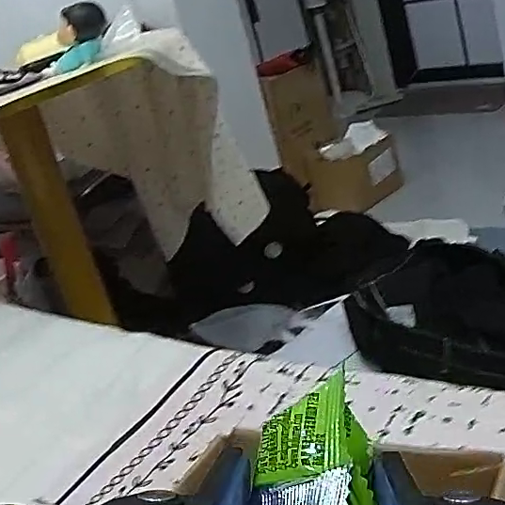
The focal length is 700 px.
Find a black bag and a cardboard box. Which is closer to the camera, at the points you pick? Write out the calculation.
Black bag: at (457, 315), depth ~ 112.1 cm
Cardboard box: at (300, 111), depth ~ 203.4 cm
Depths: 112.1 < 203.4
Closer to the camera: black bag
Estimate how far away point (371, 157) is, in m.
2.02
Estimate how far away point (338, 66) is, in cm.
319.2
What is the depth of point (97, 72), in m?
0.82
